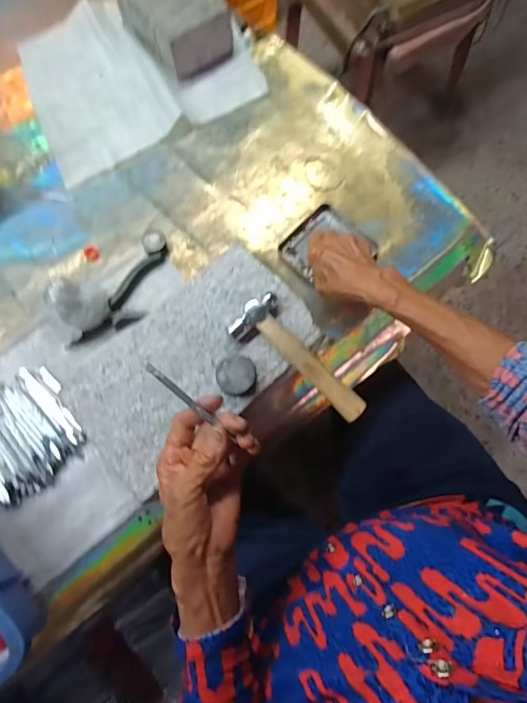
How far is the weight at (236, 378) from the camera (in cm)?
39.3
